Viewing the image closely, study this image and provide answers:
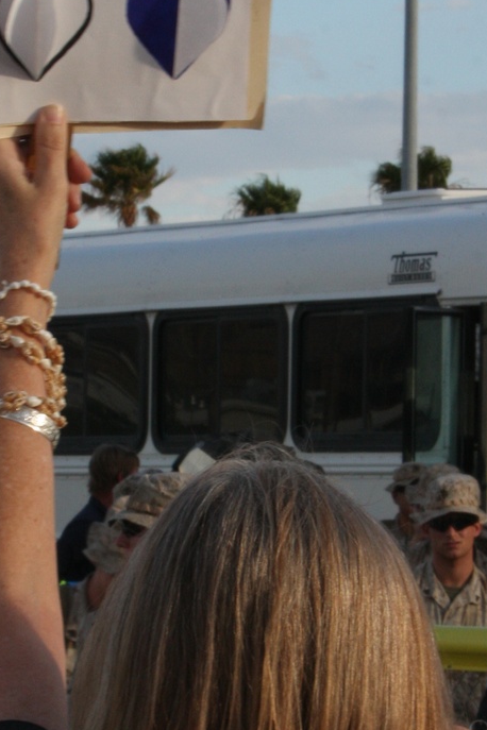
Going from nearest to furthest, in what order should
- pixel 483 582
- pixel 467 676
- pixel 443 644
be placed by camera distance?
pixel 443 644 → pixel 467 676 → pixel 483 582

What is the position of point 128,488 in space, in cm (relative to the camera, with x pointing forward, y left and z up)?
(653, 40, -43)

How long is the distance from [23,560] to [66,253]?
1297cm

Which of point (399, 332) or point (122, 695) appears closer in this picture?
point (122, 695)

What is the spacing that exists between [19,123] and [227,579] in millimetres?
1275

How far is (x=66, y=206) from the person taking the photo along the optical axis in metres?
2.12

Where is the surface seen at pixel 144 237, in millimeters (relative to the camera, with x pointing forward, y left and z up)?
(14413, 754, 967)

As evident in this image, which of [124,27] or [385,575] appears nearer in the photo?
[385,575]

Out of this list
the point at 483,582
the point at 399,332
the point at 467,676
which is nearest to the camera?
the point at 467,676

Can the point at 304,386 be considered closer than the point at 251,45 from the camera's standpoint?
No

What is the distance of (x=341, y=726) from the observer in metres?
1.54

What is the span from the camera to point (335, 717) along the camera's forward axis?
5.04 ft

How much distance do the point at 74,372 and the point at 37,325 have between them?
12422 millimetres

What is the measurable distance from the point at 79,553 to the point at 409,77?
14587mm

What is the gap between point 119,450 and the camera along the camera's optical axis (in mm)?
9925

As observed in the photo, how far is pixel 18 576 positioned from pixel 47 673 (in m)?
0.10

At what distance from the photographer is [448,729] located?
1.64 metres

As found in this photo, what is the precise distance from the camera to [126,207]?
1846 inches

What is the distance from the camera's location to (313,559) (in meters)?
1.58

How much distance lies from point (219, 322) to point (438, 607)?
619 centimetres

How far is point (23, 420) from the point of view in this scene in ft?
6.34

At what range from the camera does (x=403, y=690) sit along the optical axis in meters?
1.57

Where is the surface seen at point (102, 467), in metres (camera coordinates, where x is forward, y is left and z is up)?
(9.69, 0.72, -0.52)
